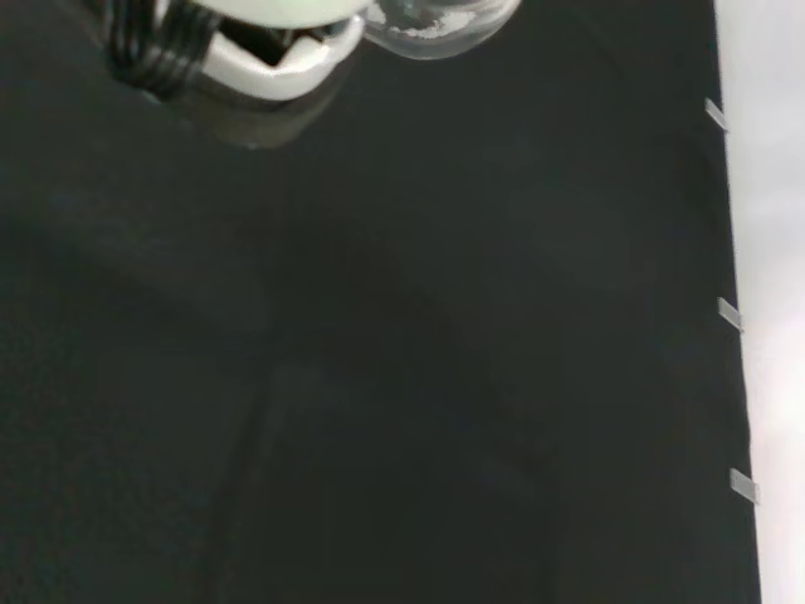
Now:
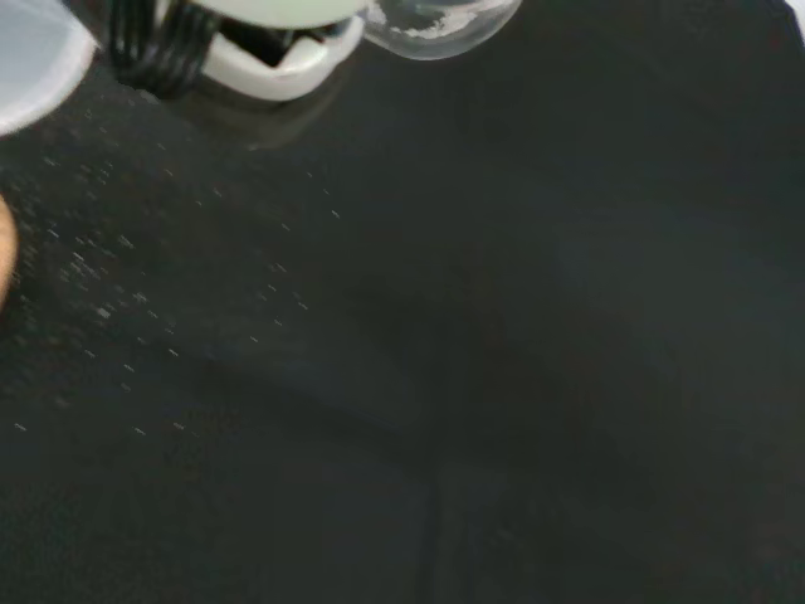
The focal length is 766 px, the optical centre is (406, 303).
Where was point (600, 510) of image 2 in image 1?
[431, 427]
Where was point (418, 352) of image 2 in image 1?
[267, 251]
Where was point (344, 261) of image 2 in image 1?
[197, 142]
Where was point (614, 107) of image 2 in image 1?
[511, 30]
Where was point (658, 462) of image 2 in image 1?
[494, 387]
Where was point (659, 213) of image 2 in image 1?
[538, 146]
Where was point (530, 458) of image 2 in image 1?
[369, 371]
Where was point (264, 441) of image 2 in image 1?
[80, 322]
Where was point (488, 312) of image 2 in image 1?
[349, 220]
